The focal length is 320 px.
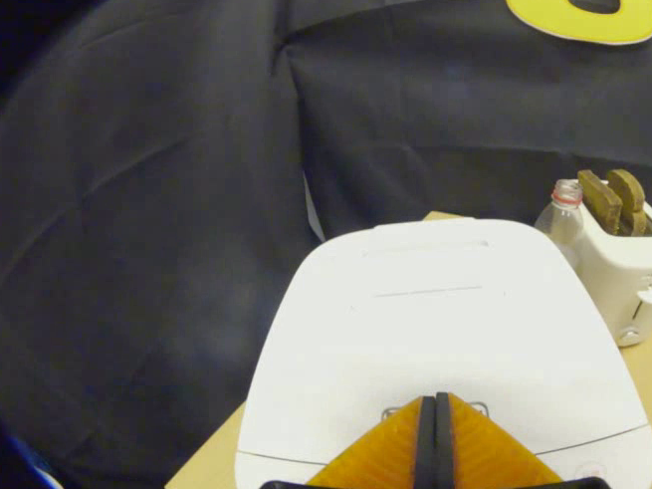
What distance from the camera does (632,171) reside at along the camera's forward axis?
396 millimetres

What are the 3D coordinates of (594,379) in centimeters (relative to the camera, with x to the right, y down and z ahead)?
(13.8, 8.4, 11.0)

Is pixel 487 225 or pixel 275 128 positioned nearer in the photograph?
pixel 487 225

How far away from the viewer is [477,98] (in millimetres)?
538

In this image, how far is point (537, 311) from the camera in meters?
0.17

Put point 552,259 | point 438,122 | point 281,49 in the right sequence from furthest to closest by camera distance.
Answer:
point 281,49
point 438,122
point 552,259

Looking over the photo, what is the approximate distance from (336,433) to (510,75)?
0.69m

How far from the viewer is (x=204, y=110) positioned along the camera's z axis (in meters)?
0.64

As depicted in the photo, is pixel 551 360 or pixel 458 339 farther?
pixel 458 339

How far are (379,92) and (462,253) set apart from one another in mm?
585

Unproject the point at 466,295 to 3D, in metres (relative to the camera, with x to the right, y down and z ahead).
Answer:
(0.096, 0.040, 0.202)

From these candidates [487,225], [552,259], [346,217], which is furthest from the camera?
[346,217]

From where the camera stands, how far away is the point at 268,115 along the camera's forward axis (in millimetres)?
758

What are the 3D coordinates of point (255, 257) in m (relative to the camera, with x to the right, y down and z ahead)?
(-0.189, 0.035, 0.828)

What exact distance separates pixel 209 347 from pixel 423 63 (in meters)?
0.91

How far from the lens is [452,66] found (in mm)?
533

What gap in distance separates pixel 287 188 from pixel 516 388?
799 millimetres

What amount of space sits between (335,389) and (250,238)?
2.242 ft

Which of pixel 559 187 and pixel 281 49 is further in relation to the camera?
pixel 281 49

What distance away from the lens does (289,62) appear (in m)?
0.74

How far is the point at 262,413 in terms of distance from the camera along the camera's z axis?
0.16 metres

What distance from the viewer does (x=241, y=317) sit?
82.2cm

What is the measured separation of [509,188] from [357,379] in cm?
61.8
